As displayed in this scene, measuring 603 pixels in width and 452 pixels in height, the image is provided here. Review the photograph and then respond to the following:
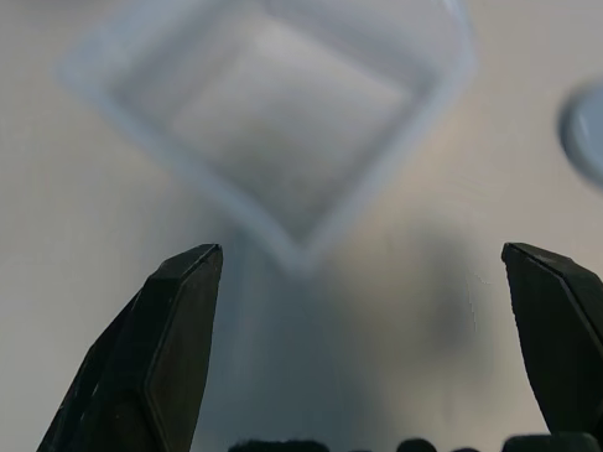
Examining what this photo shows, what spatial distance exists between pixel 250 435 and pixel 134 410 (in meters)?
0.094

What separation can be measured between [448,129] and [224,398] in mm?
134

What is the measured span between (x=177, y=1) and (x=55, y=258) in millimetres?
144

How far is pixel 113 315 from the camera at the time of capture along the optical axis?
188 millimetres

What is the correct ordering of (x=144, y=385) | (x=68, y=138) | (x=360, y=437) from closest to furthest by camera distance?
(x=144, y=385), (x=360, y=437), (x=68, y=138)

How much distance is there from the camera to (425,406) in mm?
155

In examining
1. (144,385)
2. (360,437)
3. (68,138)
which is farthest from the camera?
(68,138)

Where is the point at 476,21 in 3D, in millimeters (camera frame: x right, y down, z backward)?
(78, -91, -214)

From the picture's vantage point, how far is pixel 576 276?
97 millimetres

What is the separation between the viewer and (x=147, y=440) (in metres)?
0.081

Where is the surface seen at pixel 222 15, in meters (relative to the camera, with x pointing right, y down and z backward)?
(-0.039, -0.105, -0.245)

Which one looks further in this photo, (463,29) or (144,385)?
(463,29)

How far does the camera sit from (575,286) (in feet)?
0.309

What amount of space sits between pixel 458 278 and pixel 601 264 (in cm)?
4.9

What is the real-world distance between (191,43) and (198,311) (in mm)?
173

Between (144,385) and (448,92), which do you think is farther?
(448,92)

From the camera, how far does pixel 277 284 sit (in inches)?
7.15

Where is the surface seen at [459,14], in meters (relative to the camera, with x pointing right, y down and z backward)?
(0.071, -0.095, -0.216)

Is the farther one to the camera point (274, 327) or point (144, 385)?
point (274, 327)

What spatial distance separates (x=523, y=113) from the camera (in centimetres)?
19.3

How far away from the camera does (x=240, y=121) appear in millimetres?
212

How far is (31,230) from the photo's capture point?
21.0 cm

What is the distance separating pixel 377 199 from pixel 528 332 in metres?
0.089
